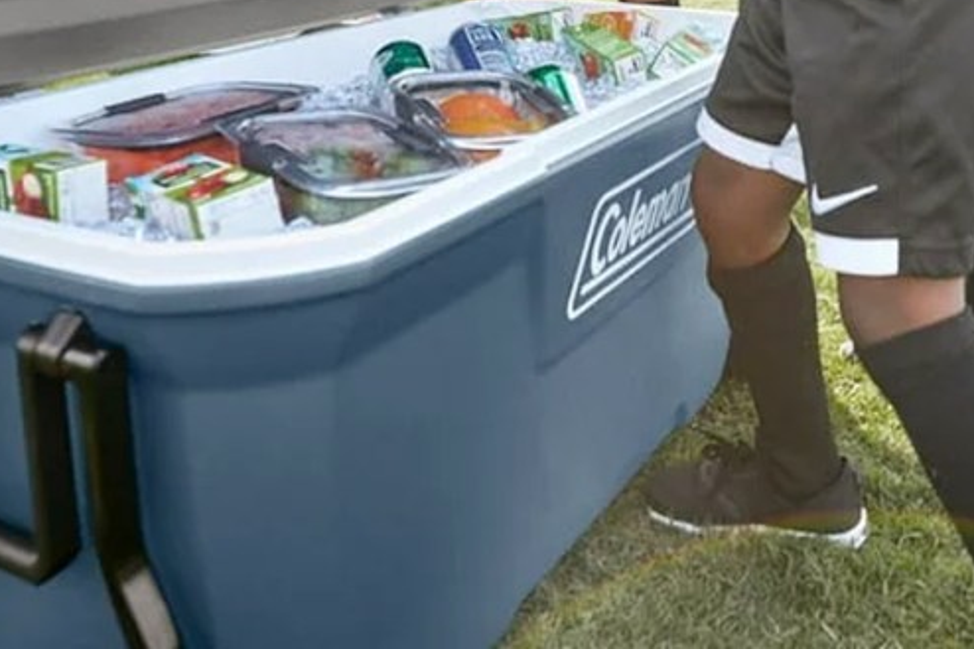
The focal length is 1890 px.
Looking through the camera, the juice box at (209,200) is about 1.5m away.
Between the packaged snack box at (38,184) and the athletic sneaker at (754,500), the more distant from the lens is the athletic sneaker.
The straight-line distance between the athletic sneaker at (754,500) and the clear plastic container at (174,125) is 0.6m.
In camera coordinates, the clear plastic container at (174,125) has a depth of 1.7m.
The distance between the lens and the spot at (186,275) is 1.3m.
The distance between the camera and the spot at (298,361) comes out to 1.3m.
